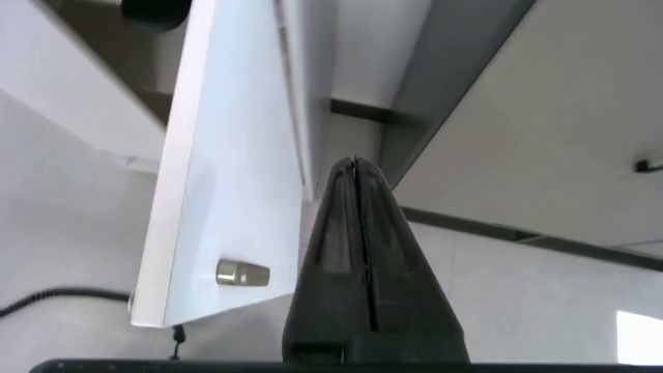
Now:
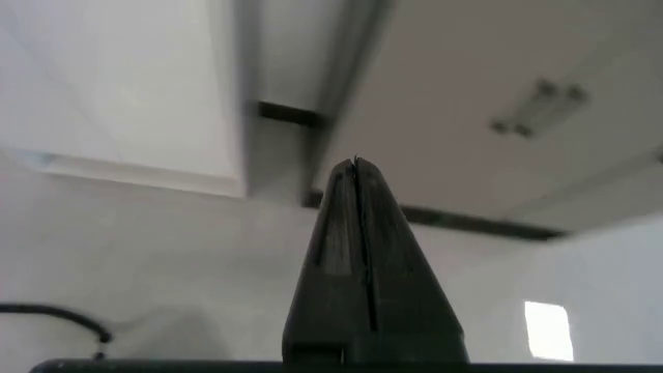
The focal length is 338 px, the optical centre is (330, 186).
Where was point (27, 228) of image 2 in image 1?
[115, 222]
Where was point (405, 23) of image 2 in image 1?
[541, 58]
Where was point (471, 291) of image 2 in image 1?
[562, 320]
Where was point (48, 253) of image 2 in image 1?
[132, 247]
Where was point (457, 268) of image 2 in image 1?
[545, 292]
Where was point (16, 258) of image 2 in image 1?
[106, 250]
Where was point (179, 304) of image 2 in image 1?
[247, 306]
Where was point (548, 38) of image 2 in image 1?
out of view
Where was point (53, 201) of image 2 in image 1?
[135, 197]
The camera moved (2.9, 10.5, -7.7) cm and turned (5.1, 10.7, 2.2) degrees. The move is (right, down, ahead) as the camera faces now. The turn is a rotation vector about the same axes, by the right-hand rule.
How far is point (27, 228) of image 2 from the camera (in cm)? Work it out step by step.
In image 1: (115, 222)
Lens distortion: small
With the camera's turn undone = (115, 222) rotated by (-5.1, -10.7, -2.2) degrees = (11, 272)
Parallax in y = 272 - 228 = 44 px
Pixels from centre = 272 - 186 = 86 px
Depth = (focal length * move down - pixels from centre * move ahead) / parallax = (338 * 10.5 - 86 * (-7.7)) / 44 = (3549 - (-662.2)) / 44 = 4211.2 / 44 = 95.7 cm
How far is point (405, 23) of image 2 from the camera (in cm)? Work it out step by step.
In image 1: (541, 58)
Lens distortion: small
With the camera's turn undone = (541, 58) rotated by (-5.1, -10.7, -2.2) degrees = (453, 95)
Parallax in y = 95 - 23 = 72 px
Pixels from centre = 95 - 186 = -91 px
Depth = (focal length * move down - pixels from centre * move ahead) / parallax = (338 * 10.5 - (-91) * (-7.7)) / 72 = (3549 - 700.7) / 72 = 2848.3 / 72 = 39.6 cm
